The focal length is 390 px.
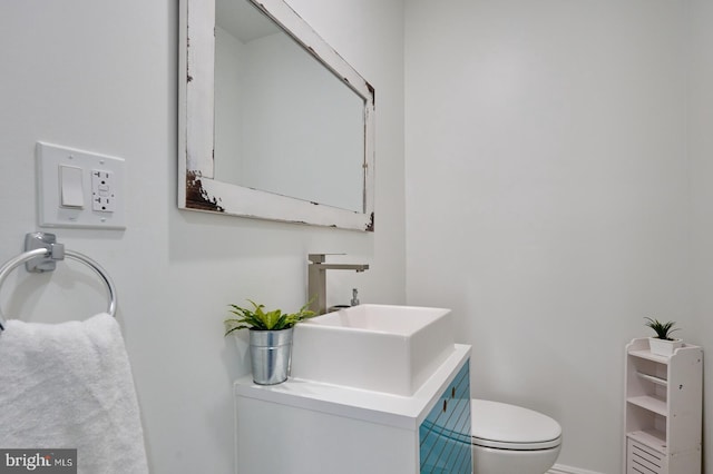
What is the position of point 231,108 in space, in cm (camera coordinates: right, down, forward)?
(-31, -32, 97)

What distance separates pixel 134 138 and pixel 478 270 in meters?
1.71

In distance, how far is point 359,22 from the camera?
1666 mm

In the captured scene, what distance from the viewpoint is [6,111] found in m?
0.55

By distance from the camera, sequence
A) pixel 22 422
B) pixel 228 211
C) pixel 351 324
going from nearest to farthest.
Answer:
pixel 22 422 → pixel 228 211 → pixel 351 324

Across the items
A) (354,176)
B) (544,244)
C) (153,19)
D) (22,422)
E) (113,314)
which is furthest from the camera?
(544,244)

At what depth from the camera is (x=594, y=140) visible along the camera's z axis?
181cm

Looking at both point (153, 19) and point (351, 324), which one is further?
point (351, 324)

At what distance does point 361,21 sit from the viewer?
1.69m

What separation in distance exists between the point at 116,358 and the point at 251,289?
0.46 m

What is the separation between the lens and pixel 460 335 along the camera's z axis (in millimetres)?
2057

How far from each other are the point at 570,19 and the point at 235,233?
1.91 m

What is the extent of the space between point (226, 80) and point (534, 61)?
63.9 inches

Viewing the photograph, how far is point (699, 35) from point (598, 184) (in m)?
0.70

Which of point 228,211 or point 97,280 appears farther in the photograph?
point 228,211

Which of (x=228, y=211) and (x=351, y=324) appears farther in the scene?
(x=351, y=324)

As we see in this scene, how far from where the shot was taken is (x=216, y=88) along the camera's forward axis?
36.1 inches

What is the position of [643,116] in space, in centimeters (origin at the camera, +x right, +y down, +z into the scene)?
(128, -54, 174)

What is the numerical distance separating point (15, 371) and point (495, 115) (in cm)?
206

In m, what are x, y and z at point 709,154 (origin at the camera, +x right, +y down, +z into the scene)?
(1.41, -0.33, 1.56)

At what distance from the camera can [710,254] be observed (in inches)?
60.8

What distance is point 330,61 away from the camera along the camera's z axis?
4.54 ft

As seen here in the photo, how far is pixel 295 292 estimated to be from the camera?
1.21m
